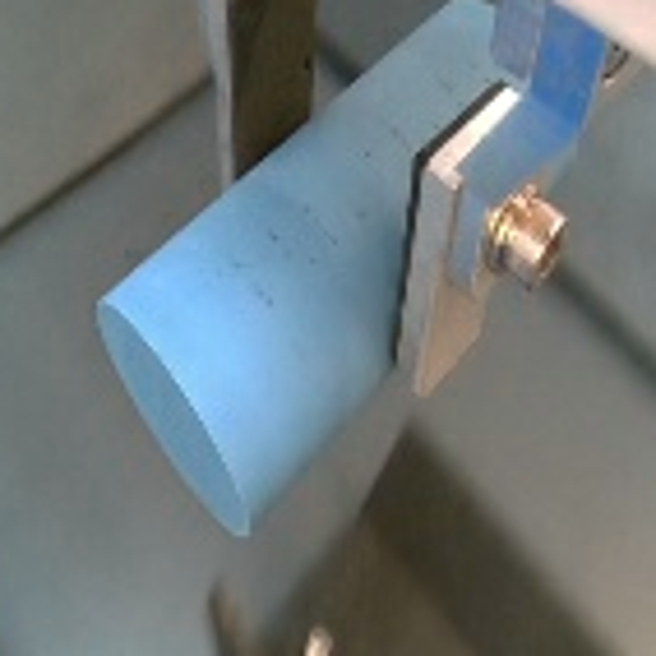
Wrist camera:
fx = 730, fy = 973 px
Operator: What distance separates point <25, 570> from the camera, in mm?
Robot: about 295 mm
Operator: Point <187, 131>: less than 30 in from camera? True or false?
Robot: true
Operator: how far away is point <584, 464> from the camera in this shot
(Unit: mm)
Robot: about 334 mm
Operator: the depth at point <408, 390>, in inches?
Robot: about 13.6 in
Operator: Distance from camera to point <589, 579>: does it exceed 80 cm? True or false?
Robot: false
